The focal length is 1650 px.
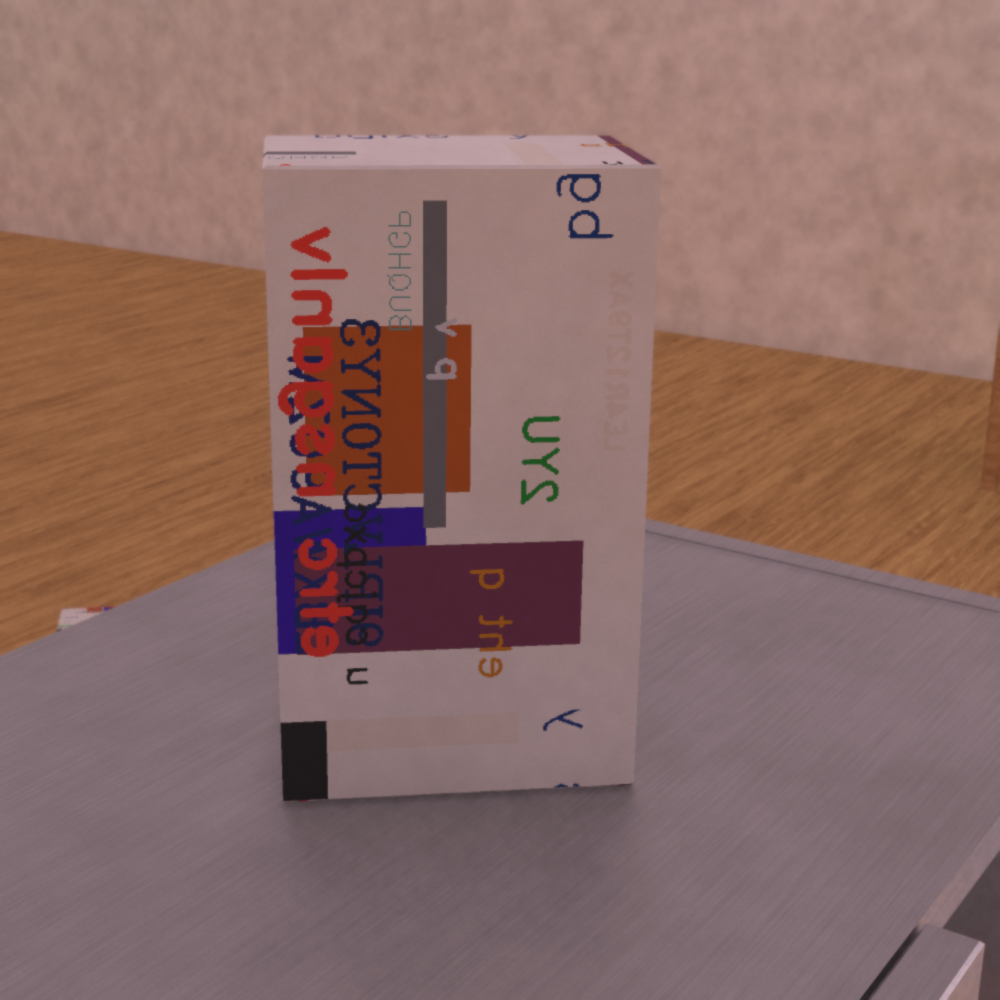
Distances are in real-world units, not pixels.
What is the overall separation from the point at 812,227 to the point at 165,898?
328.8cm

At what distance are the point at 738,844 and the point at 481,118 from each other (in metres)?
3.623

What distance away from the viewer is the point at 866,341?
3515mm

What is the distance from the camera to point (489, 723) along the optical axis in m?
0.425

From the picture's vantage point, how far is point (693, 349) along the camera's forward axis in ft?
11.855

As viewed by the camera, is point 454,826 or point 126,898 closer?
point 126,898

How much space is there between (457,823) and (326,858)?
36 mm

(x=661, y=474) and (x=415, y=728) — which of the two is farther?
(x=661, y=474)

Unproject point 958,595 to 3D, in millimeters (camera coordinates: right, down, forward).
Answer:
(158, 33, 566)

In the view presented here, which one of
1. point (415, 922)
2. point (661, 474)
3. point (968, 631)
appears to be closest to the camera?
point (415, 922)

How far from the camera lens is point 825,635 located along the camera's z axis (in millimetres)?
533

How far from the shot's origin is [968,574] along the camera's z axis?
234.8 centimetres

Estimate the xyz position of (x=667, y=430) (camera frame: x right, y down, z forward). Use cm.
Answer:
(30.7, -12.7, 301.5)

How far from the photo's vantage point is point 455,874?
394 mm

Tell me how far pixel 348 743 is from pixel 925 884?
0.146 metres

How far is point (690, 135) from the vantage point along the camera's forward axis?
3611mm

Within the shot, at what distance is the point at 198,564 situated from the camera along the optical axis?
2.344 metres
